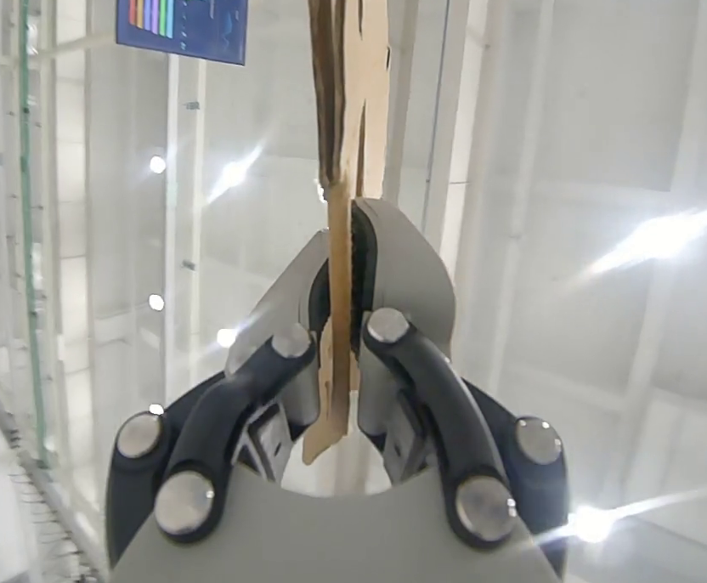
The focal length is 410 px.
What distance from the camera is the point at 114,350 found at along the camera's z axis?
697.9cm

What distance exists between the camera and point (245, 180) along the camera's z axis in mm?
5543

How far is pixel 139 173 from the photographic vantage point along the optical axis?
19.746 feet

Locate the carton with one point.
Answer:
(351,53)

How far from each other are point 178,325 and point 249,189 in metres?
2.425

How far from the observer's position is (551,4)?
3.940 m

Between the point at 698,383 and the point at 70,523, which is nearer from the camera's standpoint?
the point at 698,383

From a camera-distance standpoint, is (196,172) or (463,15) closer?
(463,15)

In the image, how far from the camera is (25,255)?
5.978 meters

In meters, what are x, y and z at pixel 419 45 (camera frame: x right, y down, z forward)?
(0.844, -2.882, 4.435)

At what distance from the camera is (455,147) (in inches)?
179.53

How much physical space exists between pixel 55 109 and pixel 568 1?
21.259 feet

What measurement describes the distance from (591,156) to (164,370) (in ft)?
20.476

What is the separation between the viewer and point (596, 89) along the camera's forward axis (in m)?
3.945

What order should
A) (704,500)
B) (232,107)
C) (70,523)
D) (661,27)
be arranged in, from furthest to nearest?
(70,523) > (232,107) > (704,500) > (661,27)

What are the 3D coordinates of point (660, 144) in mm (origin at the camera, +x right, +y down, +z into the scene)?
(2943, -1390, 3747)

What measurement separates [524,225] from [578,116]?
1.314m

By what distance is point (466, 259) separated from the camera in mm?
5433
